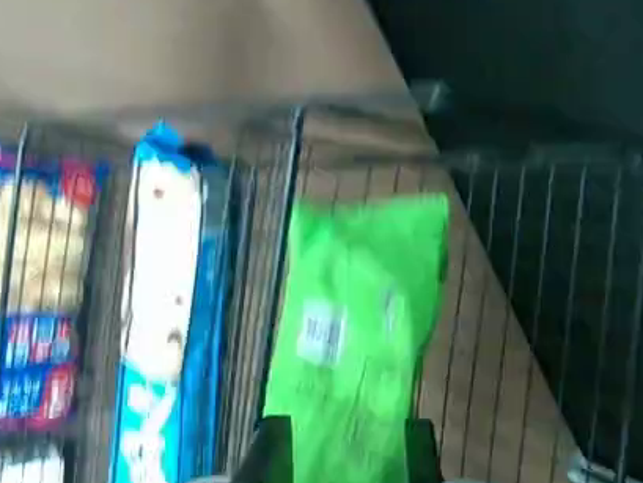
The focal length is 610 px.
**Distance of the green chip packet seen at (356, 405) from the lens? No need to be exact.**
7 inches

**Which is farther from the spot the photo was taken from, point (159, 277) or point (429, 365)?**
Point (429, 365)

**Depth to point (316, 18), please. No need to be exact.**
24 inches

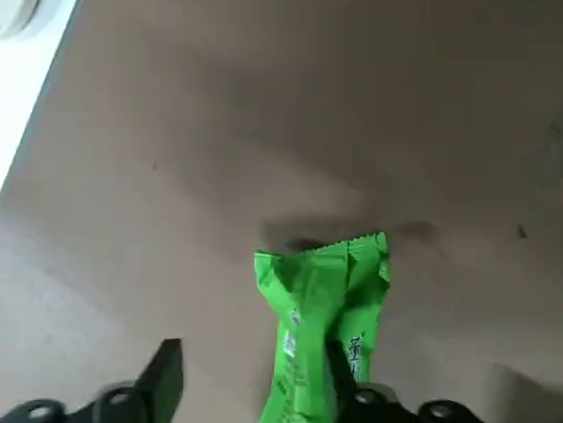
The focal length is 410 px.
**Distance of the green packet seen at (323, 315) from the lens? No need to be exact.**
6 inches

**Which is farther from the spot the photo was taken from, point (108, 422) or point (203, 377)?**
Point (203, 377)

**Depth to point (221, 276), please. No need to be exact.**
8 inches

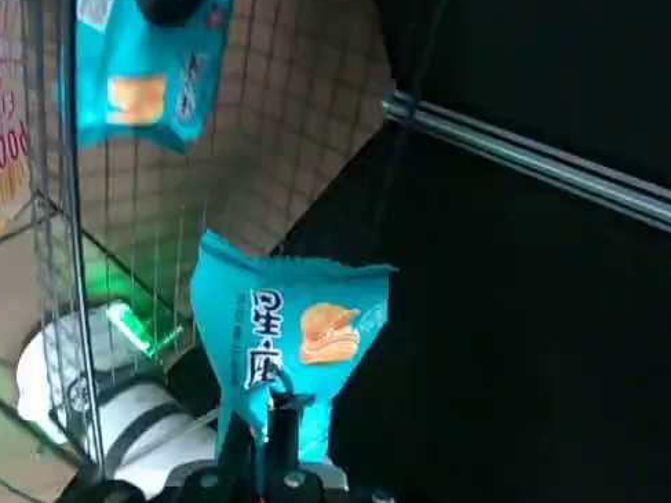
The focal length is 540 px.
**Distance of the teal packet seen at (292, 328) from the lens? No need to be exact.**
6 inches

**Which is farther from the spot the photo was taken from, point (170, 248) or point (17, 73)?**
Point (170, 248)

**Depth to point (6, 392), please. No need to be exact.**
25 inches

